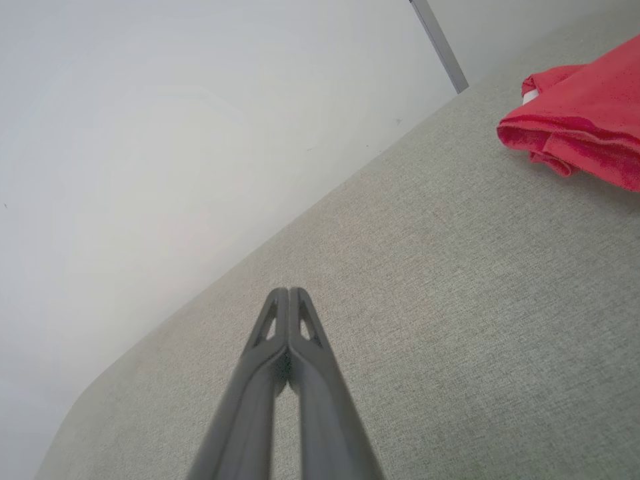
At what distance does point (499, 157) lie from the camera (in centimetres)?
27.7

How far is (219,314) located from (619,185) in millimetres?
376

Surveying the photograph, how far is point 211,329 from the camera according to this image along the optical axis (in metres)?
0.386

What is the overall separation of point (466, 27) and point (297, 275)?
48.0cm

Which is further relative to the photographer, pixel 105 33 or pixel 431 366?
pixel 105 33

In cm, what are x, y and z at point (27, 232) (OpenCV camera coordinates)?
(-52.5, -1.4, 52.7)

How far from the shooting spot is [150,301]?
2.077 ft

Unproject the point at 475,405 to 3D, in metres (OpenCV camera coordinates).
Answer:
(0.078, 0.084, 0.173)

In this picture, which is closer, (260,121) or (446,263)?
(446,263)

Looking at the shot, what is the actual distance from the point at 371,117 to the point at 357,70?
80 mm

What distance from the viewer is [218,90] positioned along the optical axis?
50.3 centimetres

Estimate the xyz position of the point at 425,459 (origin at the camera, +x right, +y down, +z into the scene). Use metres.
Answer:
(0.053, 0.112, 0.171)

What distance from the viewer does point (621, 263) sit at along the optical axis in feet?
0.567

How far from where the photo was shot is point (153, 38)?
452 mm

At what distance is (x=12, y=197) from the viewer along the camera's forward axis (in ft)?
1.650

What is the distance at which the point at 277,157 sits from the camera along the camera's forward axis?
0.573m

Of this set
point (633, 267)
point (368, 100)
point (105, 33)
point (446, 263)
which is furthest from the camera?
point (368, 100)

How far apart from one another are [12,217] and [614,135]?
774mm

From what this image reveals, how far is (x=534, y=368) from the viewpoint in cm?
16.8

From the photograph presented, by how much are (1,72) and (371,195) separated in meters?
0.556

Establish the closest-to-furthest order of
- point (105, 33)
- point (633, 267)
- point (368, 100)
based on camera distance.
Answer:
1. point (633, 267)
2. point (105, 33)
3. point (368, 100)

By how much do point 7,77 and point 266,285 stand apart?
1.618ft

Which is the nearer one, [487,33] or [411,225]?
[411,225]
